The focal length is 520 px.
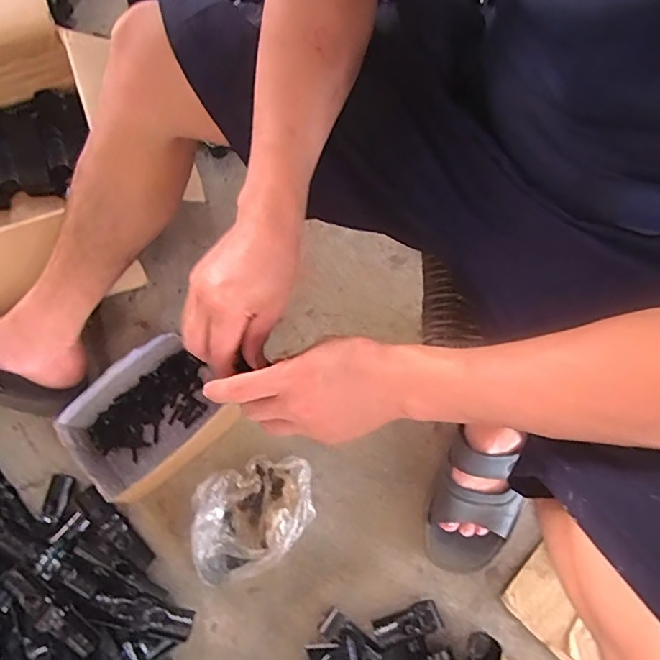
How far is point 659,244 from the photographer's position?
1.315ft

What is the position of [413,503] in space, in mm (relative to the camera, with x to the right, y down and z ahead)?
(110, 230, 690)

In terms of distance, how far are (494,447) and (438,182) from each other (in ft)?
1.07

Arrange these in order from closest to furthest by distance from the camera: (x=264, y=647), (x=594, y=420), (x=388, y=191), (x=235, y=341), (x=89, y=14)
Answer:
1. (x=594, y=420)
2. (x=235, y=341)
3. (x=388, y=191)
4. (x=264, y=647)
5. (x=89, y=14)

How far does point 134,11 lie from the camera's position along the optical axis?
49.1 cm

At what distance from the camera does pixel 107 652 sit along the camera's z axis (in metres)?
0.66

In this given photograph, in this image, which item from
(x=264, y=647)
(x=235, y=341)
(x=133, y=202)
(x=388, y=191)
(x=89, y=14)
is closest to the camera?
(x=235, y=341)

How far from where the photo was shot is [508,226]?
0.45 m

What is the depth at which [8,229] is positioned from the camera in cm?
67.9

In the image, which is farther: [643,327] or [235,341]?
[235,341]

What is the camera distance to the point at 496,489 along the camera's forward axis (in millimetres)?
644

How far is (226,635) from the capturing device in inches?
25.84

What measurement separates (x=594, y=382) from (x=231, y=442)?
51.2cm

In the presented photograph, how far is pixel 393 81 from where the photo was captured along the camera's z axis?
50.8 centimetres

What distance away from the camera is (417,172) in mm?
497

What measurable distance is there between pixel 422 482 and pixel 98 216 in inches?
20.44

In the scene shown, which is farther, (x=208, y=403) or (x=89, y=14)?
(x=89, y=14)

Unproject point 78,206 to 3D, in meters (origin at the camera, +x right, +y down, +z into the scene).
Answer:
(-0.284, -0.139, 0.586)

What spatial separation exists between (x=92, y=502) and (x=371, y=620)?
0.39m

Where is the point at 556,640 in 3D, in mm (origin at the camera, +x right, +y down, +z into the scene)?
(274, 375, 629)

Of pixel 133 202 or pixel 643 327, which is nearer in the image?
pixel 643 327

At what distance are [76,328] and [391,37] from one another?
510mm

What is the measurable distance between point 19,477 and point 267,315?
527 mm
